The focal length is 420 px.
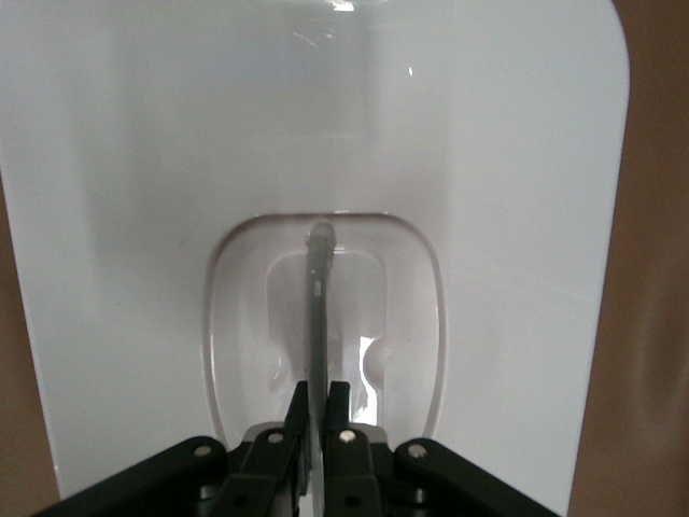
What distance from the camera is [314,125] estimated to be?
141 millimetres

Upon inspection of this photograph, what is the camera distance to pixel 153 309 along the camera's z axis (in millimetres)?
154

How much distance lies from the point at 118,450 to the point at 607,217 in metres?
0.208

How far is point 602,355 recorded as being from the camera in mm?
246

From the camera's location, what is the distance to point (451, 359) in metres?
0.163

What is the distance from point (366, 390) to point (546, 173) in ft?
0.341

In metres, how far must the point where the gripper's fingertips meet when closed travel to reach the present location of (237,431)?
0.034

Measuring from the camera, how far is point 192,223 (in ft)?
0.488

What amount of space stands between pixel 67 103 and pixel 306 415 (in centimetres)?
12.8

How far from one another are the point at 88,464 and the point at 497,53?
0.711ft

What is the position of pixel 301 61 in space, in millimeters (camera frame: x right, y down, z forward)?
(-15, -65, 134)

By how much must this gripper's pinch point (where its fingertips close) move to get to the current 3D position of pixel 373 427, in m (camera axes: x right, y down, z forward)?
(0.018, -0.009, -0.030)

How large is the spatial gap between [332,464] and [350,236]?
0.078 meters

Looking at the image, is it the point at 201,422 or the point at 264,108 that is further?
the point at 201,422

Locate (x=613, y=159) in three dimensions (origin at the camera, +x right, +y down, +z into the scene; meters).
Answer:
(0.093, -0.036, 0.146)

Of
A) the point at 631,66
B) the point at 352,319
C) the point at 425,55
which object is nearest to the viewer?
the point at 425,55

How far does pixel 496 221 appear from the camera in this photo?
0.154 metres

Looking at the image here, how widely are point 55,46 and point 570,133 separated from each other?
17.0cm

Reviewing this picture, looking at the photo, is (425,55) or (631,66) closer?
(425,55)

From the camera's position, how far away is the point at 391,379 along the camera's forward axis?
16.2 centimetres

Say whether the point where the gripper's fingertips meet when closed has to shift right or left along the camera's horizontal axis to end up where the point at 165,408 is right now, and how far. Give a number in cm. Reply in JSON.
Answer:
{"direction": "left", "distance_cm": 6.0}

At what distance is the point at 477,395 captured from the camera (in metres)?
0.165

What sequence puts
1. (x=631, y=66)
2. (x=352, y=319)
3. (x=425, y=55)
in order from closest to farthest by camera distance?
(x=425, y=55) < (x=352, y=319) < (x=631, y=66)

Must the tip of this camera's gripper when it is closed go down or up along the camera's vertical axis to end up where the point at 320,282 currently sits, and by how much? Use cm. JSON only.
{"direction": "up", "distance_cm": 5.5}

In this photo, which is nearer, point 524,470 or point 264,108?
point 264,108

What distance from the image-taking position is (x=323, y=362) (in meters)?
0.138

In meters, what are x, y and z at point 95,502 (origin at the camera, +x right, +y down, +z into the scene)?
(-0.056, 0.053, 0.091)
